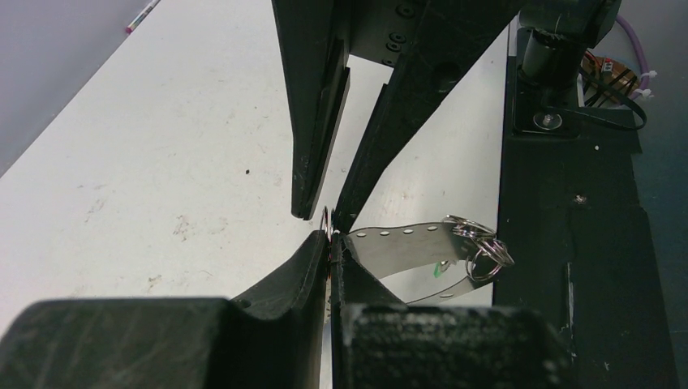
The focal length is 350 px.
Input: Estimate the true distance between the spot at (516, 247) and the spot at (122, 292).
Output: 422mm
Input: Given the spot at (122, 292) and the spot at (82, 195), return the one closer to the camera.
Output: the spot at (122, 292)
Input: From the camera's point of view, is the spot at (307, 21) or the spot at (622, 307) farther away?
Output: the spot at (622, 307)
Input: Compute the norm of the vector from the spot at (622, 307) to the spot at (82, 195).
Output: 636mm
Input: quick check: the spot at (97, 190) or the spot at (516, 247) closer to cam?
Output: the spot at (516, 247)
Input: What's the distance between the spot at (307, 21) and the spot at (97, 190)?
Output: 507mm
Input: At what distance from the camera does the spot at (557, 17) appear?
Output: 341mm
